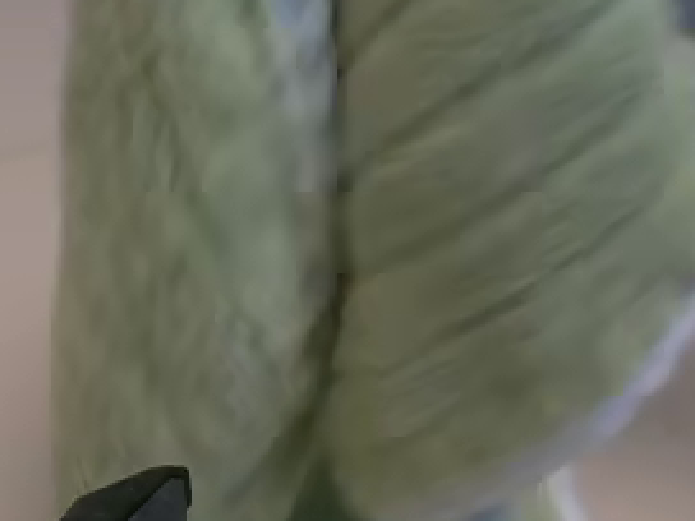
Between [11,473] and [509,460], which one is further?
[11,473]

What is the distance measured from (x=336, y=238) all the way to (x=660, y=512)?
17.4cm

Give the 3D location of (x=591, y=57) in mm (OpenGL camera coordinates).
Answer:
(40, 32, -168)

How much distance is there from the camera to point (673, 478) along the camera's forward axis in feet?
1.05

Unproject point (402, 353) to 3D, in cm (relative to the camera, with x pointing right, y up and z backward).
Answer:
(1.0, -1.8, -18.6)

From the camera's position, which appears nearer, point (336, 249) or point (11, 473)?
point (336, 249)

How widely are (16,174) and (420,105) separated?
1.107 feet

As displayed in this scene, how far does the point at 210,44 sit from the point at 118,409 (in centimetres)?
7.3

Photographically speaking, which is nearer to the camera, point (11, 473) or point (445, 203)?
point (445, 203)

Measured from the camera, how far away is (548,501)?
291mm

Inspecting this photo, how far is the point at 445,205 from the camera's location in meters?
0.17

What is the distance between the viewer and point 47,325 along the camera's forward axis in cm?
36.5

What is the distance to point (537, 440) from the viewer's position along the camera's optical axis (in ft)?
0.60

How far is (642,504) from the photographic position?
1.004ft

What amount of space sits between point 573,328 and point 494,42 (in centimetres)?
5.1

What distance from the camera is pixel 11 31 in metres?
0.64

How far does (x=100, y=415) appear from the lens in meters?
0.20

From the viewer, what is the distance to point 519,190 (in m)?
0.17

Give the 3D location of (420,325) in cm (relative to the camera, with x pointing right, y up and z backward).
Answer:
(1.3, -1.2, -18.4)

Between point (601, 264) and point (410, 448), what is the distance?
0.165ft

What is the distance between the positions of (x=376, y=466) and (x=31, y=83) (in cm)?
43.6
